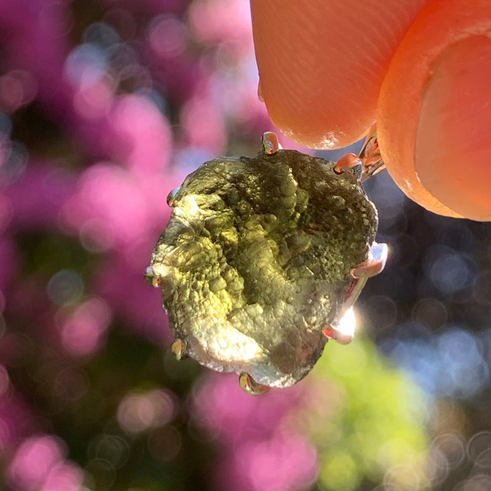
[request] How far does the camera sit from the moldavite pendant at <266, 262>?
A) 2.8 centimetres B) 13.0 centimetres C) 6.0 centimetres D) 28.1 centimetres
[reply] C
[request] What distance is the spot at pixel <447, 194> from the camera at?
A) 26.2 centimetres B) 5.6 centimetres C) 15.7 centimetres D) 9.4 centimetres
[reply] B
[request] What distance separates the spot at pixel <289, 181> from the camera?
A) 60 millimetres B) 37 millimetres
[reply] A
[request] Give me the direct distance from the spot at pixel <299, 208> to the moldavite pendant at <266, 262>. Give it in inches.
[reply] 0.2 inches
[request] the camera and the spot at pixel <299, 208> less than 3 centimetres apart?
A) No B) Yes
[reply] A
